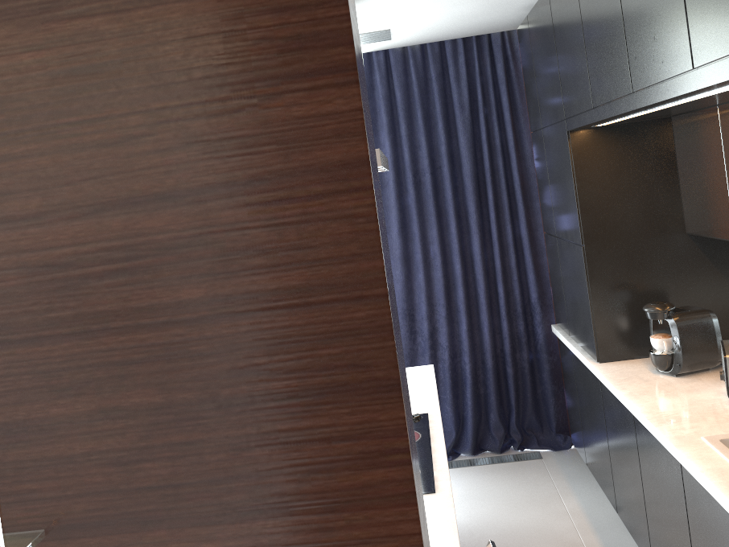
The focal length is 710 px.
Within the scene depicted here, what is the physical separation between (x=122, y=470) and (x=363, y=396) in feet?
0.54

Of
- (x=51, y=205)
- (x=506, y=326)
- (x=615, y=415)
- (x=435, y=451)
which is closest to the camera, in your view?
(x=51, y=205)

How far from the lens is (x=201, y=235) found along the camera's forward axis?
45 centimetres

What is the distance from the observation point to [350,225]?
17.5 inches

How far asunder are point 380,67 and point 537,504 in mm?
2603

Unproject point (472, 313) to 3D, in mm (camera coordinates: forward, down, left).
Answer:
(4486, 244, -674)

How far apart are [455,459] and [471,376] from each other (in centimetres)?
53

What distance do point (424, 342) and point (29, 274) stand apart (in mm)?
4077

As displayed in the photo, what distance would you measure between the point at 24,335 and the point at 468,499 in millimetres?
3760

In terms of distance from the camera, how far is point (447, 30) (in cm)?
391

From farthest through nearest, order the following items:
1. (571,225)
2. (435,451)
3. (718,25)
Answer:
1. (571,225)
2. (435,451)
3. (718,25)

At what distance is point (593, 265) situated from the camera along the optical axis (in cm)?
337

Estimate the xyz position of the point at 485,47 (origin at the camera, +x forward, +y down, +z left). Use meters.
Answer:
(4.21, -1.37, -0.74)

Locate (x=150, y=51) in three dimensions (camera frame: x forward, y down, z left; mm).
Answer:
(437, -141, 135)

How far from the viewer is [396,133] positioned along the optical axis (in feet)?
14.3

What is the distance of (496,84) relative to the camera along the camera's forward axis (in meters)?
4.29

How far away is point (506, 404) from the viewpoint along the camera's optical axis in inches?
179

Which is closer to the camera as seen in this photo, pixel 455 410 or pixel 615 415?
pixel 615 415

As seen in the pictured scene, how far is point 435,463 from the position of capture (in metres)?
2.53

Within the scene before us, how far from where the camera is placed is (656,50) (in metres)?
2.04

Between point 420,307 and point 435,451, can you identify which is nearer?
point 435,451

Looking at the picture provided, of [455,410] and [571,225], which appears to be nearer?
[571,225]

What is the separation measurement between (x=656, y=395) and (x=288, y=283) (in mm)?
2768
